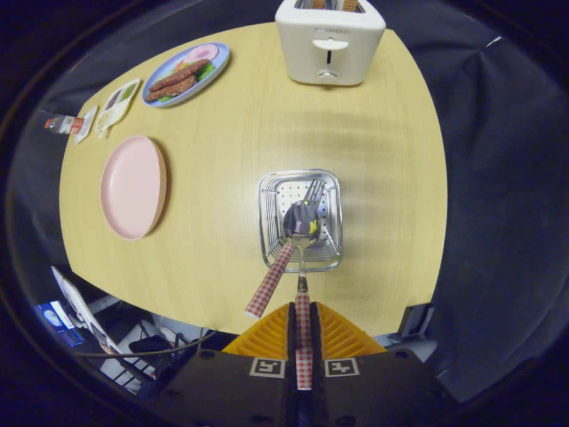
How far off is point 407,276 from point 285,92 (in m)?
0.413

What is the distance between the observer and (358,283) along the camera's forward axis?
0.284 m

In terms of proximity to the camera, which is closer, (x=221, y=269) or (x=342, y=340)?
(x=342, y=340)

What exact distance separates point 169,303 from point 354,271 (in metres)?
0.386

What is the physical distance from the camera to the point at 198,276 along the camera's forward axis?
0.321 metres

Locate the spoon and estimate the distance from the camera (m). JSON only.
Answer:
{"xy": [301, 238], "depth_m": 0.192}

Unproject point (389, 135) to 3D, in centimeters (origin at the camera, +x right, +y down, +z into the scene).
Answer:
(16.4, -14.6, 26.8)

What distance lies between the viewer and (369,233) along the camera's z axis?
279 millimetres

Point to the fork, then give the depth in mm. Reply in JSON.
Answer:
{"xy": [278, 265], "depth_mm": 171}

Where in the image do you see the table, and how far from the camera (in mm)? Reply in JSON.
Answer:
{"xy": [378, 177], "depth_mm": 274}

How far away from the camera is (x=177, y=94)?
0.268 metres

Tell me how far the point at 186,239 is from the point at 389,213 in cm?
33.5

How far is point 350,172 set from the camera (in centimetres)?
27.9

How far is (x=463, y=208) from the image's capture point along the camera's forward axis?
44.4 cm

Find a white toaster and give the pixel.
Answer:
[330, 42]

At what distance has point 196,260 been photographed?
1.046ft

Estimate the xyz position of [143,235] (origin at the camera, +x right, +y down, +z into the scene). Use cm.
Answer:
(-26.7, 4.3, 30.6)

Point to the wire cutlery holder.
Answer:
(269, 195)

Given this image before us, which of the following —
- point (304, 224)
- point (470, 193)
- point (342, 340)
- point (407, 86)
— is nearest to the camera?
point (342, 340)

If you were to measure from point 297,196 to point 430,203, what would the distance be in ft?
0.713

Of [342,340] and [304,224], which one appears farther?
[304,224]

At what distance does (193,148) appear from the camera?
1.014 ft

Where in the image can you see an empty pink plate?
(131, 186)
